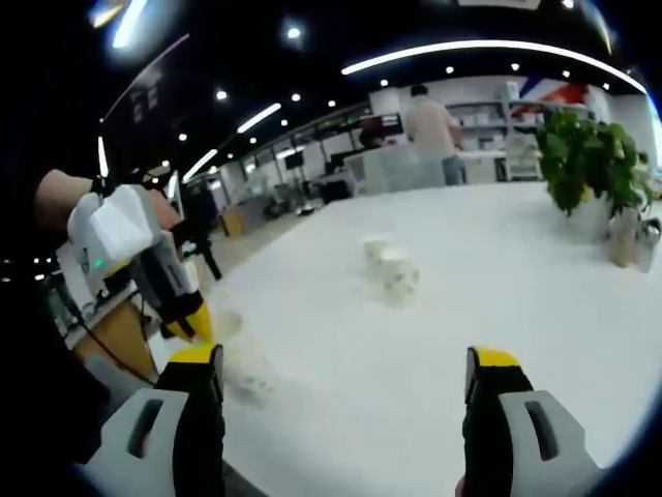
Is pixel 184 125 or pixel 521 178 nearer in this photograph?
pixel 521 178

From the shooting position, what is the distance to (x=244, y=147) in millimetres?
4989

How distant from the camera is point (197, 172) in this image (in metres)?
4.84

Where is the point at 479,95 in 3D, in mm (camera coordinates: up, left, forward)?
(3354, -2944, 3092)

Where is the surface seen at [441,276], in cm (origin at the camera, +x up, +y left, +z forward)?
(-4.5, -18.1, 37.2)

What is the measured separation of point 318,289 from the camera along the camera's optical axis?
0.45 meters

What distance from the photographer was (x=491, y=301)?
0.27 meters

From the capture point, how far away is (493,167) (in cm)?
208.5

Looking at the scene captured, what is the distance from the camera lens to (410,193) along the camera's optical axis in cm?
105.0

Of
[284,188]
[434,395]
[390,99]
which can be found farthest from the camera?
[284,188]

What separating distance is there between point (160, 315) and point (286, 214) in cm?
530.4

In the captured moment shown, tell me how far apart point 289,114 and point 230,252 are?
12.416 feet

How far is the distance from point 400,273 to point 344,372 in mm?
159

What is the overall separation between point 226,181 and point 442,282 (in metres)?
6.07

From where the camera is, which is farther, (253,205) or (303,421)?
(253,205)

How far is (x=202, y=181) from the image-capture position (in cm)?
486.5

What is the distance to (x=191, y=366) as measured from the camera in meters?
0.07

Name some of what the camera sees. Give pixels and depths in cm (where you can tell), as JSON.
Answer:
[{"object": "person", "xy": [429, 129], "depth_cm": 187.6}, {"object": "potted plant", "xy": [590, 155]}]
